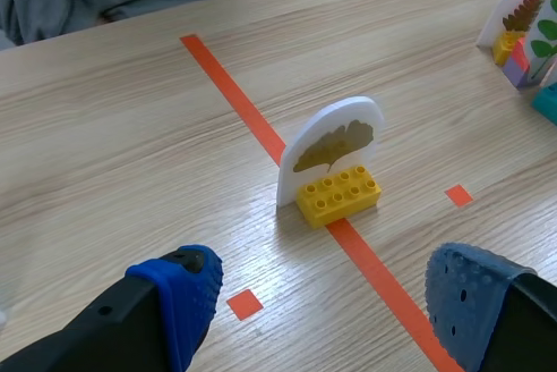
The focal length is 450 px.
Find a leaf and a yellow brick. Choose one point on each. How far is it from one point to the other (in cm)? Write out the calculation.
Leaf: at (342, 141), depth: about 34.0 cm
Yellow brick: at (336, 196), depth: about 36.5 cm
Difference in the image plane: about 4.0 cm
Depth difference = 36.5 - 34.0 = 2.5 cm
Total distance = sqrt(difference in the image plane^2 + depth difference^2) = sqrt(4.0^2 + 2.5^2) = 4.7 cm
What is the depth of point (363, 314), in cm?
33.4
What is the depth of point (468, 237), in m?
0.379
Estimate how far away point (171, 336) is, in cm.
11.1
